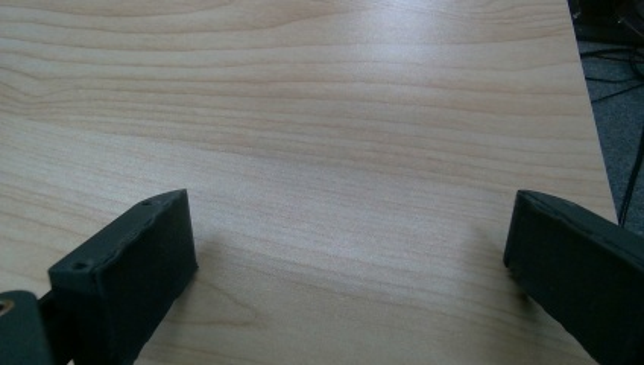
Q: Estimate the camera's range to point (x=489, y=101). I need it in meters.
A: about 0.124 m
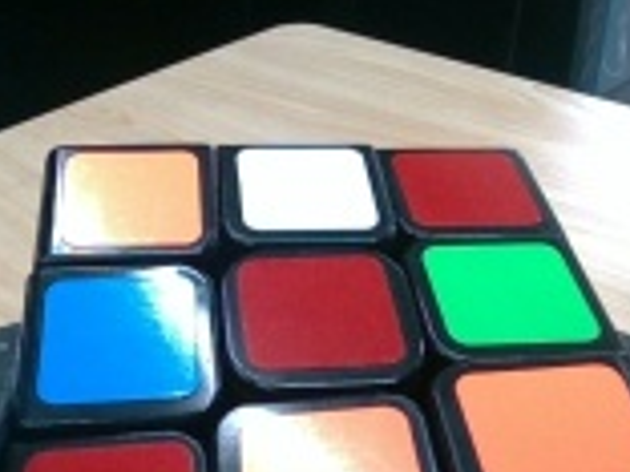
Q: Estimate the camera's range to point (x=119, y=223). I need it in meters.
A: about 0.099 m
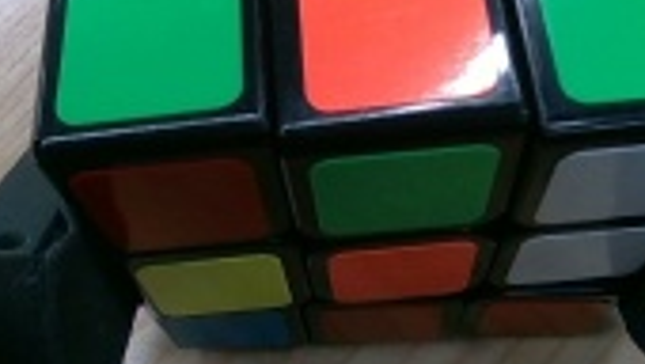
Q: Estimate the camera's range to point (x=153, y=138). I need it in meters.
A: about 0.063 m
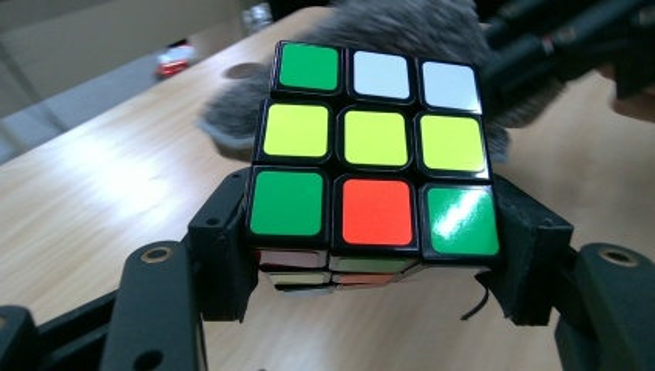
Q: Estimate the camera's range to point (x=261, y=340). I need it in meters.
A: about 0.182 m
